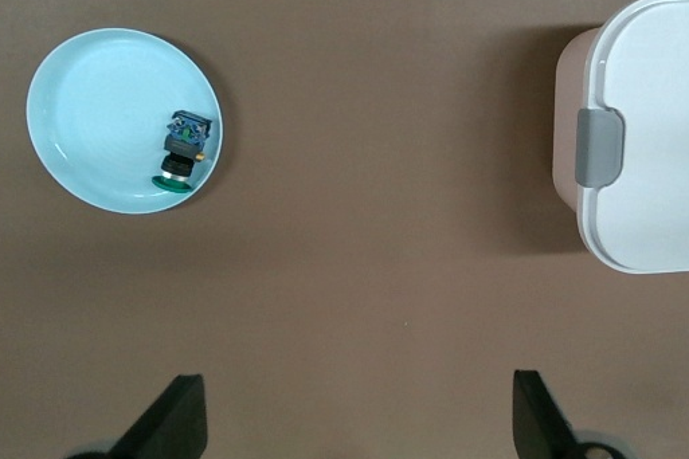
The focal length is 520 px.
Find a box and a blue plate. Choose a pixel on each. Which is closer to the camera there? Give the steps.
Box: pixel (686, 125), depth: about 42.2 cm
Blue plate: pixel (82, 113), depth: about 51.9 cm
Comparison: 42.2 < 51.9
Answer: box
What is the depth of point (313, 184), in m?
0.563
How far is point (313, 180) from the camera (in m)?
0.562
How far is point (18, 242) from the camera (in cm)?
54.9
